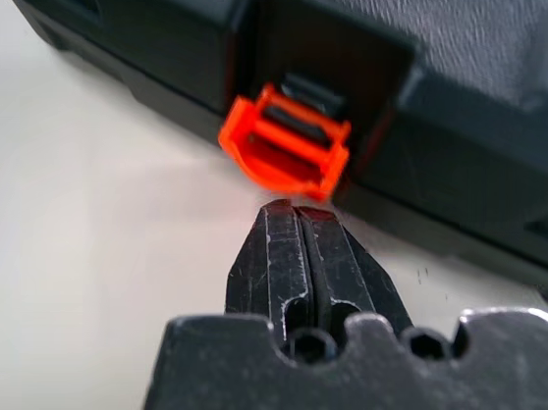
Can you estimate how wide the still-unfastened orange latch actually is in centimetres? Answer in JSON.

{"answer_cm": 2.9}

the depth at the still-unfastened orange latch in centimetres? Answer in JSON.

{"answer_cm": 8.9}

